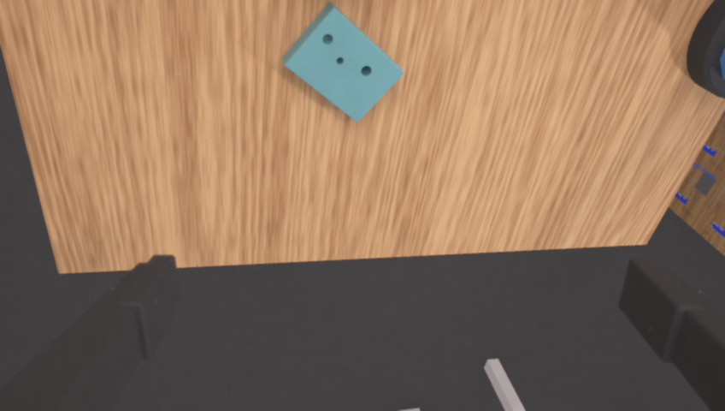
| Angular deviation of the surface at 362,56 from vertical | 90 degrees |
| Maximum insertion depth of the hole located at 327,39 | 0.5 centimetres |
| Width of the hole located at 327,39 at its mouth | 0.6 centimetres |
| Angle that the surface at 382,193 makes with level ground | 0 degrees |
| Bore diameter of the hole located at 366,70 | 0.6 centimetres |
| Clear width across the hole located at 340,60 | 0.4 centimetres |
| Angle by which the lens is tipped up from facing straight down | 39 degrees |
